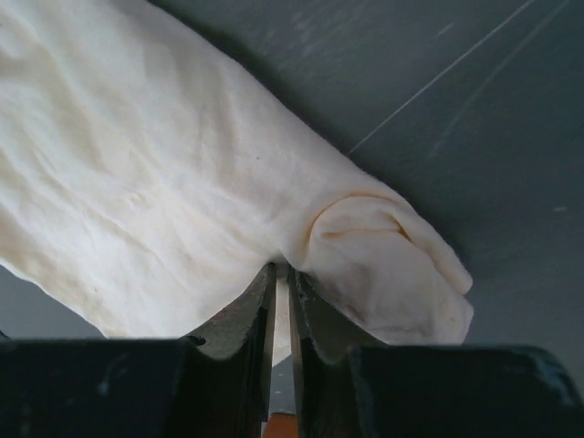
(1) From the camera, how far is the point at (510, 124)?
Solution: 3.9 inches
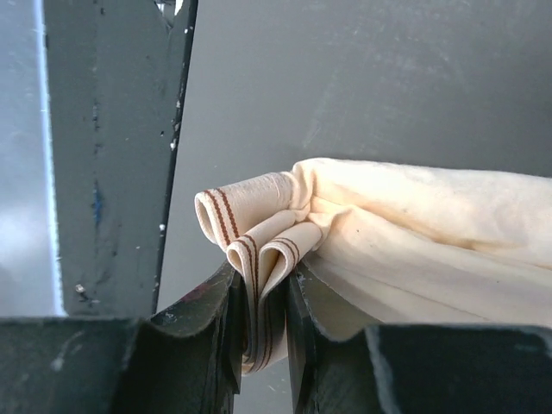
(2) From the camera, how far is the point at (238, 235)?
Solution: 5.0 inches
